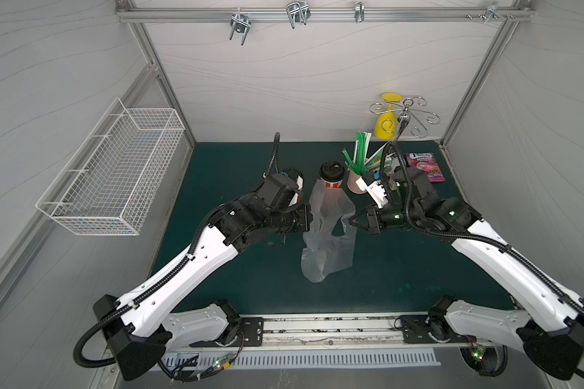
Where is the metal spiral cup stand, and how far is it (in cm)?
(406, 113), 92.5 cm
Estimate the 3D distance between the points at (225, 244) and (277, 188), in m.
0.133
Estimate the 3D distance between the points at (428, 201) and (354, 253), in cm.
21.9
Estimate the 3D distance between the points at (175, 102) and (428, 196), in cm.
99.4
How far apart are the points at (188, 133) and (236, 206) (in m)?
0.842
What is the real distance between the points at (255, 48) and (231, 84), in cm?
18.8
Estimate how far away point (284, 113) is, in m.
1.162
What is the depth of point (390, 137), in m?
1.098
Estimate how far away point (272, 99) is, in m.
1.098
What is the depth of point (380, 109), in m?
0.956
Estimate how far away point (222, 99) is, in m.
1.087
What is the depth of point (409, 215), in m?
0.549
